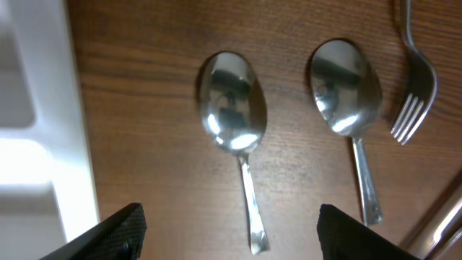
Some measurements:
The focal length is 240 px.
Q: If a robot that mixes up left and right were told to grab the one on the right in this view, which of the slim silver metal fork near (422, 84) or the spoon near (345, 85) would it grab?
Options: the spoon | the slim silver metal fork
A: the spoon
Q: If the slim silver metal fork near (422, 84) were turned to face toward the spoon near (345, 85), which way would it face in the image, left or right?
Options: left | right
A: left
